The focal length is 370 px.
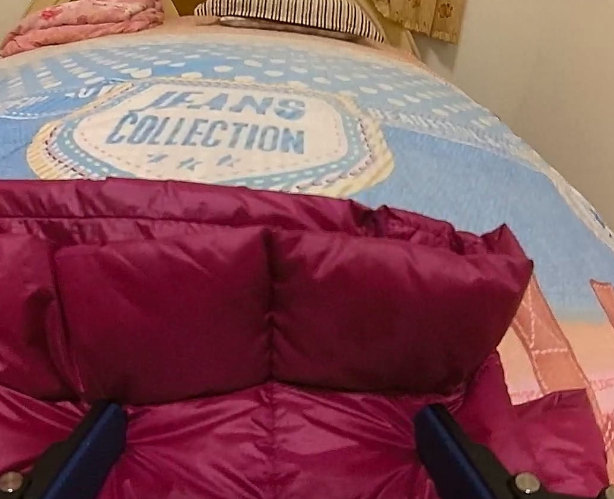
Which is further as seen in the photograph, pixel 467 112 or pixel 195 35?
pixel 195 35

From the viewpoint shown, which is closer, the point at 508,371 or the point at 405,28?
the point at 508,371

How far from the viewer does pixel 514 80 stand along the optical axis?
143.1cm

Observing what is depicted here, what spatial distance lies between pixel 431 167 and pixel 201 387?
0.926 feet

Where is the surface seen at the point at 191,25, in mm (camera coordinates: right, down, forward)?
(-358, -773, 1028)

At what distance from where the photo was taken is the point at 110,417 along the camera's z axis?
8.4 cm

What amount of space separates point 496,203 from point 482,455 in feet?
0.870

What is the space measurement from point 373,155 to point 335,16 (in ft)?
3.251

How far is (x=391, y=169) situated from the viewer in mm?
291

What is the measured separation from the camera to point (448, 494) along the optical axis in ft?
0.244

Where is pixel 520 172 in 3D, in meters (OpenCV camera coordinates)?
(0.253, -0.099, 0.377)

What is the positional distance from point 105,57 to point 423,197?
63.3 cm

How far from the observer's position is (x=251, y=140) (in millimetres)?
286

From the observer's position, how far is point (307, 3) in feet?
3.314

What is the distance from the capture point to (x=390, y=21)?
1272 mm

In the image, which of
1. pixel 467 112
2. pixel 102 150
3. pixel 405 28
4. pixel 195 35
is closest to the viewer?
pixel 102 150

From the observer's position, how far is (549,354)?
0.539 feet

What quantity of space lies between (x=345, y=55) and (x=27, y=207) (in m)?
0.811

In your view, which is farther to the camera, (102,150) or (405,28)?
(405,28)

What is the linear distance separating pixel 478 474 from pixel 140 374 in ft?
0.326

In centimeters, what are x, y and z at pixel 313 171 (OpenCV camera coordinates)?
(0.5, -5.7, 26.2)

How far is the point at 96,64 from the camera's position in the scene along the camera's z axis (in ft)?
1.624

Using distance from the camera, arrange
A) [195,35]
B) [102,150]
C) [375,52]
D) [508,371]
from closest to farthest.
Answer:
1. [508,371]
2. [102,150]
3. [195,35]
4. [375,52]
